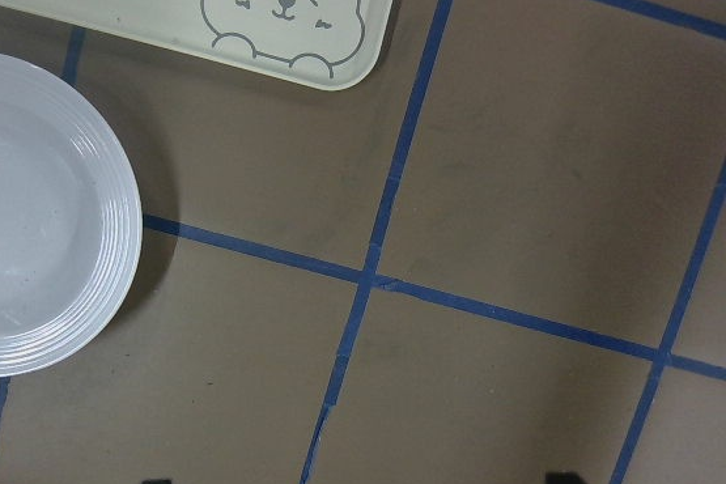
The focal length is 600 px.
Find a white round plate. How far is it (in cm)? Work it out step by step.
Pixel: (0, 211)
Opposite edges: (16, 59), (16, 374)
Apparent span = 374 − 59 = 315 px
True span ≈ 22.0 cm
Depth = focal length × true span / apparent span = 600 × 22.0 / 315 = 41.9 cm
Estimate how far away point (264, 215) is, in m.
0.45
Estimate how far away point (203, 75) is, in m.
0.43
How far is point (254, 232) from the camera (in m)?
0.45
